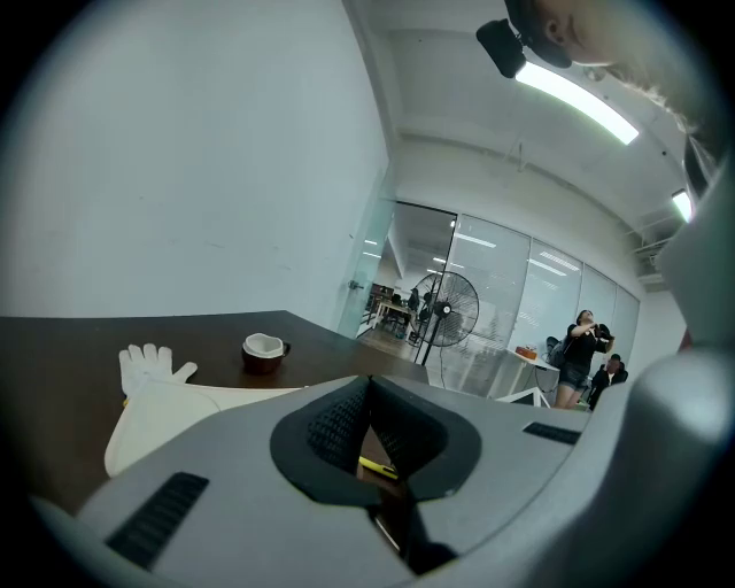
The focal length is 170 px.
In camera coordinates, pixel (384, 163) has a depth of 1.705 meters.
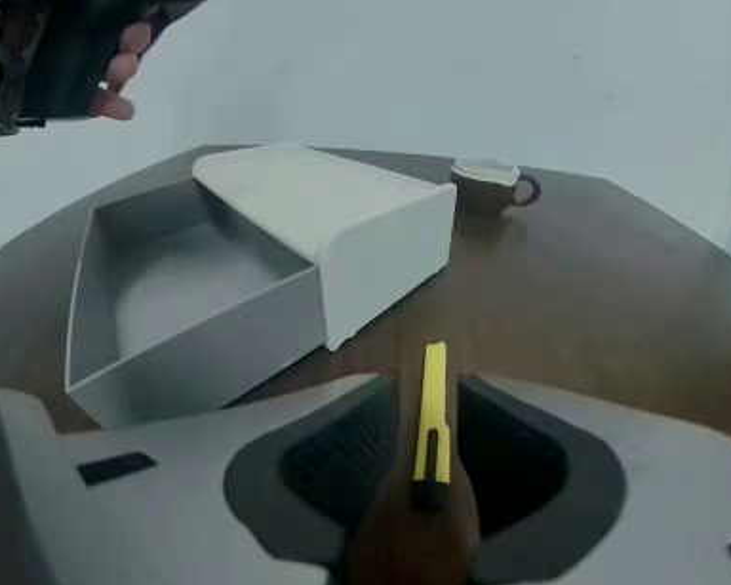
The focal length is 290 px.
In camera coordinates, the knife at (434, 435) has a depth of 0.159 meters.
